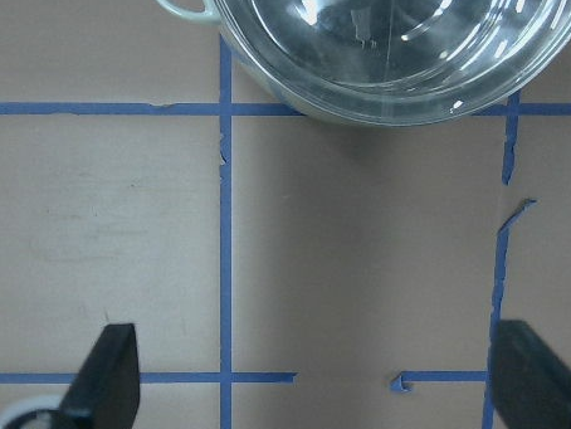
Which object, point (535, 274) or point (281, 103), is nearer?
point (281, 103)

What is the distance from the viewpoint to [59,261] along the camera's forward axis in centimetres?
50.4

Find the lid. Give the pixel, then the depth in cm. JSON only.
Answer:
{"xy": [399, 20], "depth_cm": 43.2}

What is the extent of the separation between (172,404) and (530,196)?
36.3 cm

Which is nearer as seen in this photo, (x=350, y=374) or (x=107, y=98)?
(x=107, y=98)

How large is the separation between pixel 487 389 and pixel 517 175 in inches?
7.69

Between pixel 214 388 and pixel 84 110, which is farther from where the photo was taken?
pixel 214 388

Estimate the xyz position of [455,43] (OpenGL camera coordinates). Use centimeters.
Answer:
(12.3, 12.4, -42.5)

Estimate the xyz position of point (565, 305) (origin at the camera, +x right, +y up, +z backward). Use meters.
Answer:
(0.247, -0.080, -0.529)

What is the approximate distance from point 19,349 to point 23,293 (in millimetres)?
51

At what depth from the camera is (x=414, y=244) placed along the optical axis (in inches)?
20.17

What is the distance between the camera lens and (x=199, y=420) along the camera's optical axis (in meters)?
0.54

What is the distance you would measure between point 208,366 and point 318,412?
109 mm

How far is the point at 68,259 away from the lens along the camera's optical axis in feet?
1.65

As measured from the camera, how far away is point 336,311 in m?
0.52

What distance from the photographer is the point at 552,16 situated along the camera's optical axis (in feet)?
1.17

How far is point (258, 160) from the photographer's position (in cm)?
49.3

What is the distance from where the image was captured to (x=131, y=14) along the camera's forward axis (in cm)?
46.5
